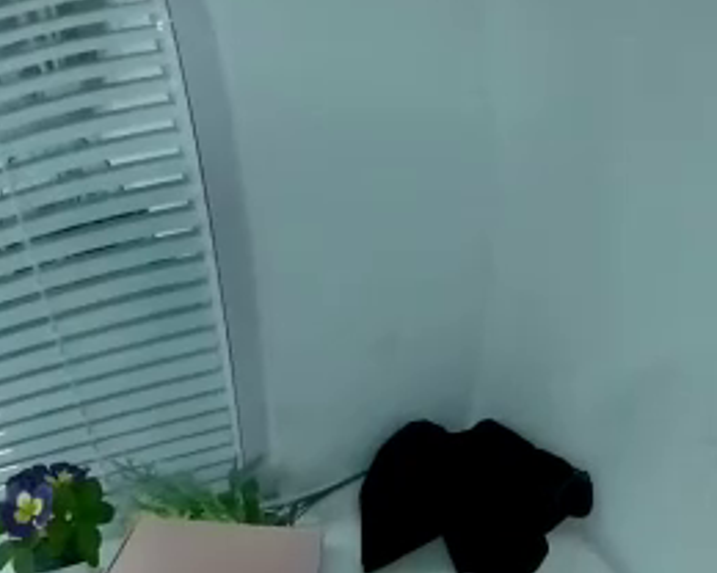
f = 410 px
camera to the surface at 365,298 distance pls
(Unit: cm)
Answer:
42.9cm
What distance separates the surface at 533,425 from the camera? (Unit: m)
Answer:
0.476m
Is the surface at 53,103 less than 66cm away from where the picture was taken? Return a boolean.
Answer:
true
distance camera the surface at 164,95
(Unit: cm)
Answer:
35.0cm
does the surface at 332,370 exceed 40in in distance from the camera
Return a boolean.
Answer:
false
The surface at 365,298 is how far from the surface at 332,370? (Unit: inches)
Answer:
3.0in
